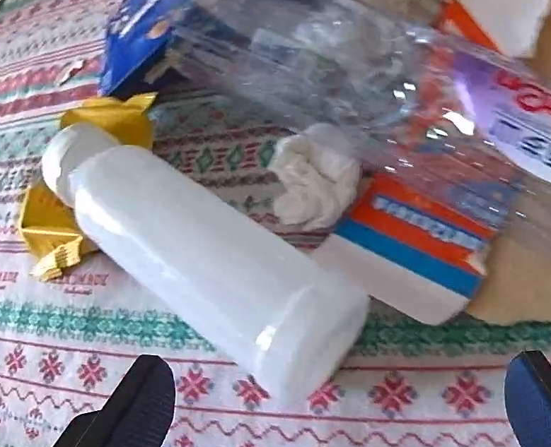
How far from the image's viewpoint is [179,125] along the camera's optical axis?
0.975 ft

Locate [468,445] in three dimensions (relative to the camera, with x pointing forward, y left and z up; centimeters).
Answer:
(17.5, -7.0, -8.4)

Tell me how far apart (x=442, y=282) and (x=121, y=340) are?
15.1cm

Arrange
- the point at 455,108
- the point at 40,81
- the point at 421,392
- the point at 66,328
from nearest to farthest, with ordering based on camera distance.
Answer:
the point at 455,108
the point at 421,392
the point at 66,328
the point at 40,81

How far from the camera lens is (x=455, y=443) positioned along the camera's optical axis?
17.7 cm

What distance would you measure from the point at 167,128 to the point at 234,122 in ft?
0.143

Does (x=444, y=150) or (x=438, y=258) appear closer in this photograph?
(x=444, y=150)

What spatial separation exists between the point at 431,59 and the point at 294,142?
7.3 centimetres

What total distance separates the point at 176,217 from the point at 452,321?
11.6 centimetres

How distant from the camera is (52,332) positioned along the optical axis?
0.259m

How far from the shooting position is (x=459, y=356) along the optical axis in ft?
0.629

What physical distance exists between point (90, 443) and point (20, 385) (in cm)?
22.0

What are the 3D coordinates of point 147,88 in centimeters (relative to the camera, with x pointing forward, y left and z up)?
(29.8, 7.6, 7.8)

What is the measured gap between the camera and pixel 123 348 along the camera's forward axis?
0.793 feet

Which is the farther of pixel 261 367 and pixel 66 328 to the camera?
pixel 66 328

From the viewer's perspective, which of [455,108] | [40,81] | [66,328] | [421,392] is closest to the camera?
[455,108]

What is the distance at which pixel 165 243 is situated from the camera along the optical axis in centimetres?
20.3

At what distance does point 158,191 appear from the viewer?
21.2 cm

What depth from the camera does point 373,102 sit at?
183mm

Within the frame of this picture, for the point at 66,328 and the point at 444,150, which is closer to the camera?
the point at 444,150

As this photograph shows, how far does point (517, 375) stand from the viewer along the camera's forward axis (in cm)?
8.5

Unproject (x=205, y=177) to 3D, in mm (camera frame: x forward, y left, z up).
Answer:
(272, 36, 24)

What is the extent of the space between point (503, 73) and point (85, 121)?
0.190 meters
